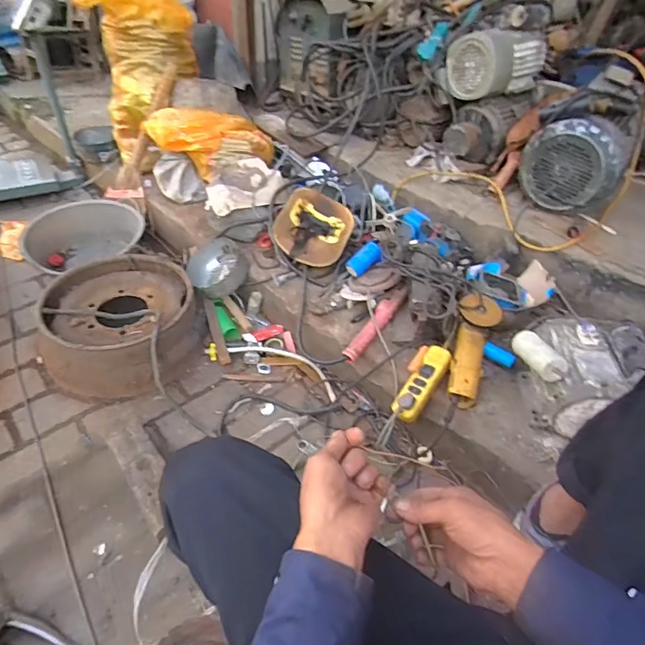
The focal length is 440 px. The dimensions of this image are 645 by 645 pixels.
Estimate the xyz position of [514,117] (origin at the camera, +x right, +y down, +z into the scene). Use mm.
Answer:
(637, -681, 1472)

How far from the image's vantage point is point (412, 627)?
17.69 inches

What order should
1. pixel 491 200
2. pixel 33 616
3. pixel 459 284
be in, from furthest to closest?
pixel 491 200
pixel 459 284
pixel 33 616

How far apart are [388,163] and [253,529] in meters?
1.511

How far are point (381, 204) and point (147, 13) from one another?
106.4cm

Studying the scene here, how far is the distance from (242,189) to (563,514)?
1231 millimetres

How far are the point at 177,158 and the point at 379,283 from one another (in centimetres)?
95.3

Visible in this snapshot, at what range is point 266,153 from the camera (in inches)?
63.35

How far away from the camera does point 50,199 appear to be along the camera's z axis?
1.969m

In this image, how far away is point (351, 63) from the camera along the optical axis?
1716 millimetres

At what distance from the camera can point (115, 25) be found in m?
1.573

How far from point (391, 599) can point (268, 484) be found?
17.5cm

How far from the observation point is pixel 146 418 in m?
1.132

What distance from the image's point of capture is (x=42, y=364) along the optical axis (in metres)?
1.245

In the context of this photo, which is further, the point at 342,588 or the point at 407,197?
the point at 407,197

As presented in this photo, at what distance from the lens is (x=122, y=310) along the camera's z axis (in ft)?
4.239

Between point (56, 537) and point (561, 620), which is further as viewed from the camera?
point (56, 537)

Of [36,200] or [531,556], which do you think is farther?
[36,200]

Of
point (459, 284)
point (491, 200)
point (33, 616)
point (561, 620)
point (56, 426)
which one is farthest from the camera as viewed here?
point (491, 200)

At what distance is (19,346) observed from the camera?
128.5 cm

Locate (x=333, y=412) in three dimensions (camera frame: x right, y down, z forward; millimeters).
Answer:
(30, 236, 1167)

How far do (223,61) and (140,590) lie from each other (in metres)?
1.801

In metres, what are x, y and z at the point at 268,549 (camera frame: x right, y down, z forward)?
(-0.057, 0.237, 0.463)
